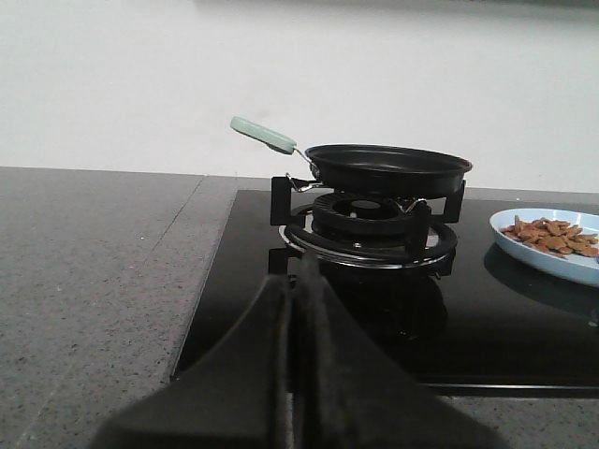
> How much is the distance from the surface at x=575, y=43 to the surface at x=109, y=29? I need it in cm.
69.0 centimetres
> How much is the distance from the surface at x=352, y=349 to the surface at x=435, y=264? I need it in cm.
35.9 centimetres
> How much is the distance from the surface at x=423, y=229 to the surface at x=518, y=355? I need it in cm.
12.8 centimetres
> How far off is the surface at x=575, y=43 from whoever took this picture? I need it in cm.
70.1 centimetres
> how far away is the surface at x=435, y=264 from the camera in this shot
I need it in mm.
421 millimetres
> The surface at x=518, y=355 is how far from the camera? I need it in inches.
11.4 inches
